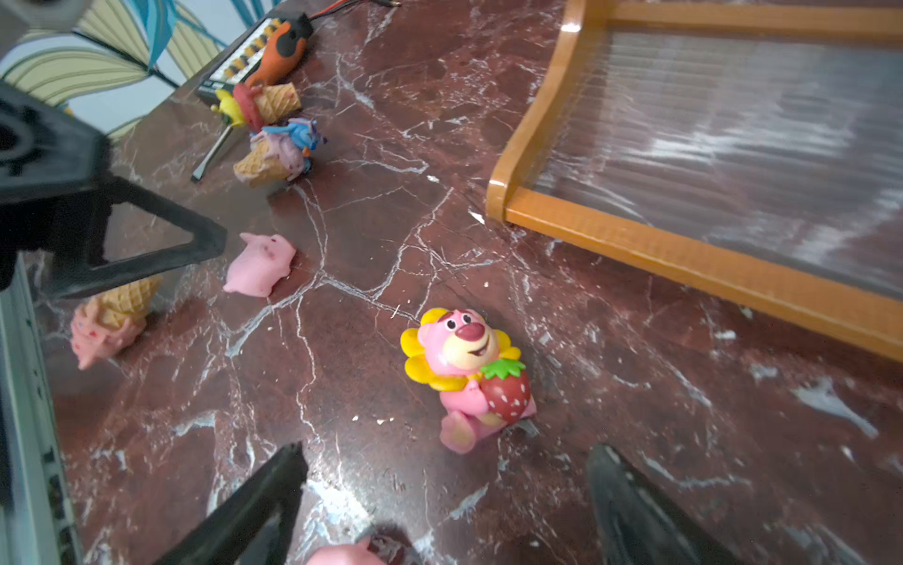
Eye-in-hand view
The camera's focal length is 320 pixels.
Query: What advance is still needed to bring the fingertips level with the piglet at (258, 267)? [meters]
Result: 0.131 m along the approach axis.
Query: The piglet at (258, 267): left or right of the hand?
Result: Left, I think.
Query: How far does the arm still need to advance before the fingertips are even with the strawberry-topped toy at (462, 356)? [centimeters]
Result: It's 5.0 cm.
